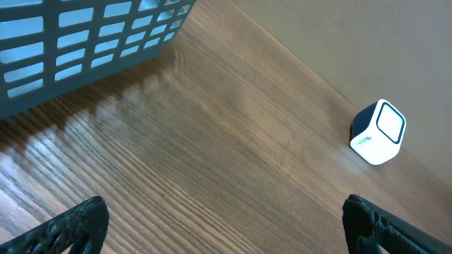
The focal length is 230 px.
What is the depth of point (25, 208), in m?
0.191
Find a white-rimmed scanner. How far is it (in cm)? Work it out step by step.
Location: (378, 124)
Opposite edges: (359, 113), (398, 152)
Apparent size = √((398 - 359)² + (152 - 113)²) = 55 px
Real size ≈ 11.9 cm
Distance = focal length × real size / apparent size = 230 × 11.9 / 55 = 49.8 cm
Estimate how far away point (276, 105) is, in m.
0.452
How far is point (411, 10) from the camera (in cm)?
47.0
